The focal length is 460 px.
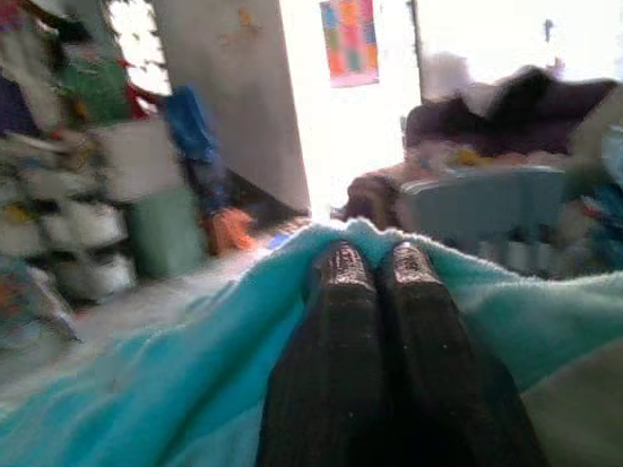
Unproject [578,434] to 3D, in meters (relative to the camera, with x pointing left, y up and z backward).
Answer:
(-0.043, -0.032, -0.073)

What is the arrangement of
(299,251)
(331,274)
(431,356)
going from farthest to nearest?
(299,251) → (331,274) → (431,356)

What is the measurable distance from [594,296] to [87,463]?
0.099m

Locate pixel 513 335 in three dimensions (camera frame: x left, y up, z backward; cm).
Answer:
(-3.8, -1.9, -8.5)

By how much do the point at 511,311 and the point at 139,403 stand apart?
0.246 ft

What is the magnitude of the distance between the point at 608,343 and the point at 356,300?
4.5 cm

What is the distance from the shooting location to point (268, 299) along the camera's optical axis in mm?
101

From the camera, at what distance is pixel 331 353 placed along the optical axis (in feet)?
0.203

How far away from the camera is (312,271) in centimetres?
9.2

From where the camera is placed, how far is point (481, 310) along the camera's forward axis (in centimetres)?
9.3

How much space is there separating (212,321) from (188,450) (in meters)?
0.025

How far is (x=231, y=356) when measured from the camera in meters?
0.097

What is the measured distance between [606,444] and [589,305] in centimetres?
2.3

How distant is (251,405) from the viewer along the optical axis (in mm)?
95

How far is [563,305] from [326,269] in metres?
0.045

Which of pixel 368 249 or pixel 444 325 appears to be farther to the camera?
pixel 368 249

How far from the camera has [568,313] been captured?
0.269 feet

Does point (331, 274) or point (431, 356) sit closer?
point (431, 356)

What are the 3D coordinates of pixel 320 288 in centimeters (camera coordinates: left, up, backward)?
(-0.2, -0.9, -7.7)

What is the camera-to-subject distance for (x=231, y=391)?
0.096m

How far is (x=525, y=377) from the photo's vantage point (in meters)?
0.079

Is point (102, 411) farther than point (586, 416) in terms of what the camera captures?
Yes

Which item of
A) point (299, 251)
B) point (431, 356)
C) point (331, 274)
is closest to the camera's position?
point (431, 356)
